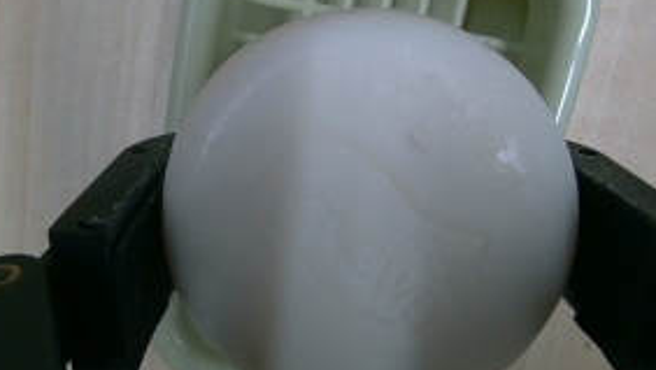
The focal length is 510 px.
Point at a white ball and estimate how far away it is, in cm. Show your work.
Pixel: (371, 198)
Edges: (166, 211), (575, 211)
Apparent size = 575 − 166 = 409 px
True size ≈ 6.0 cm
Distance = focal length × true size / apparent size = 510 × 6.0 / 409 = 7.5 cm
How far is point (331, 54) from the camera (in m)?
0.069
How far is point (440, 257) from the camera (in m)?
0.069
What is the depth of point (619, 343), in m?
0.071
